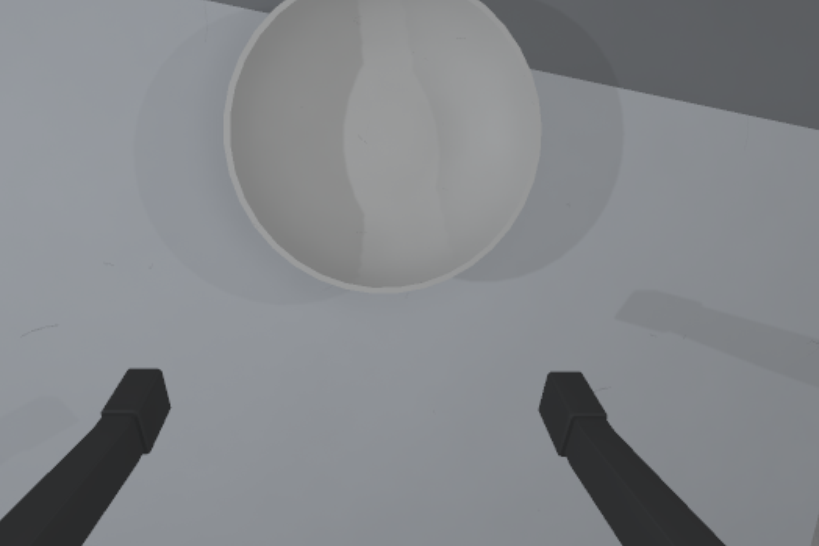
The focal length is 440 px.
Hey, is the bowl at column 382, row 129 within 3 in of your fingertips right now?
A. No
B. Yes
A
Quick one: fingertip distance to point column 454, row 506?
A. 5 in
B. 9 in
B
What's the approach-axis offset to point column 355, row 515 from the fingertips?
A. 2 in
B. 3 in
B
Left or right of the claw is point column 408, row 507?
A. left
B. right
B
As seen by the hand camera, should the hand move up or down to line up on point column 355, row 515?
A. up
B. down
B
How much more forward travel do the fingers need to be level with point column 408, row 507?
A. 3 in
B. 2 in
A
